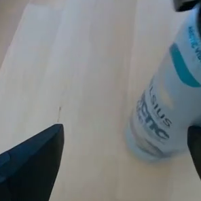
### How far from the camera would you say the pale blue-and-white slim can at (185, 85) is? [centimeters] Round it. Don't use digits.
ten centimetres

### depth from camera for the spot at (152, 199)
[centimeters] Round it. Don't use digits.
twenty centimetres

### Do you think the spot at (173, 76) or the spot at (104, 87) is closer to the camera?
the spot at (173, 76)

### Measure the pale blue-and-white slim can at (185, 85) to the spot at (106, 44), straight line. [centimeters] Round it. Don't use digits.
eighteen centimetres

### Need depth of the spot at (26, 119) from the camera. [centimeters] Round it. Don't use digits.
twenty-two centimetres

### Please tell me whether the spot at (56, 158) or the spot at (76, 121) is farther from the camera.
the spot at (76, 121)

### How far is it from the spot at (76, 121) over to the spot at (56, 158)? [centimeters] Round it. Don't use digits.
thirteen centimetres

